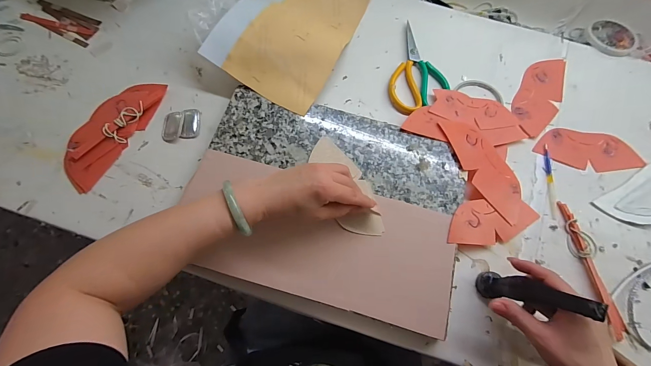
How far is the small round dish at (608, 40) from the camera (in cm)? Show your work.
Edge pixels: (589, 25), (633, 51)
Physical span ≈ 9.6 cm
Span in pixels = √((633 - 589)² + (51 - 25)²) = 51 px
Focal length ≈ 290 px
Distance from the camera = focal length × physical span / span in pixels = 290 × 9.6 / 51 = 54.6 cm
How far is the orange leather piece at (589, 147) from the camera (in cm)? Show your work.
Edge pixels: (533, 148), (646, 163)
Physical span ≈ 18.8 cm
Span in pixels = √((646 - 533)² + (163 - 148)²) = 114 px
Distance from the camera = focal length × physical span / span in pixels = 290 × 18.8 / 114 = 47.8 cm
